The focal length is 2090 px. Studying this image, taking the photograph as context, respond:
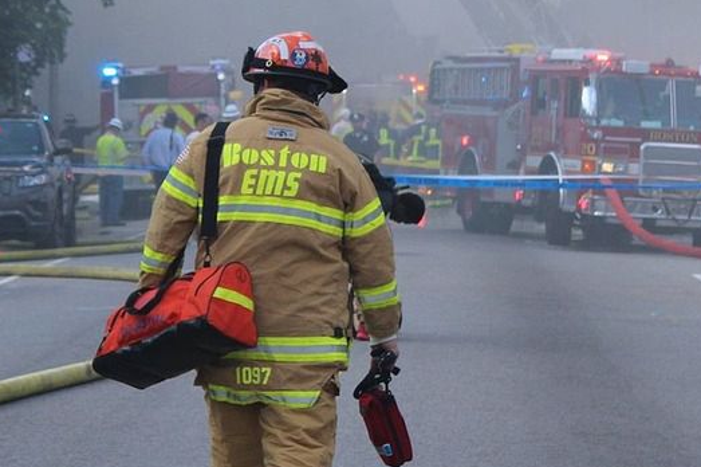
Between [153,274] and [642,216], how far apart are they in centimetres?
2256

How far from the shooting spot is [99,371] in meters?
6.91

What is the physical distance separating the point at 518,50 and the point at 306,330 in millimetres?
26097

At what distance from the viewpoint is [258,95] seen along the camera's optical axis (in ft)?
22.8

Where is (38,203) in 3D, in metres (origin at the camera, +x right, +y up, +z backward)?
(-3.87, 0.37, -25.70)

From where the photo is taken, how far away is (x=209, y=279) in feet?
21.7

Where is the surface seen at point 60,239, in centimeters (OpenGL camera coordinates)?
(-379, -8, -2718)

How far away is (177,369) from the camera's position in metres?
6.67

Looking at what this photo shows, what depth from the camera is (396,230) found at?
3292cm

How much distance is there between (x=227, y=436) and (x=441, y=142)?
29580 millimetres

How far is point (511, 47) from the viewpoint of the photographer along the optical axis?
33.5m

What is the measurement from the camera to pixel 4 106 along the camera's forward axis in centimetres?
5349

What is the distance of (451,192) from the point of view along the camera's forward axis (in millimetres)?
37010

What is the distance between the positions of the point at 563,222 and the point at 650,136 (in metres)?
1.70

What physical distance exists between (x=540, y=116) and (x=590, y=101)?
952mm

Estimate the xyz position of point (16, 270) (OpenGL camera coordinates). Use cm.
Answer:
(-358, -40, -2223)

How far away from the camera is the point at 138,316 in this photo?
6699 millimetres
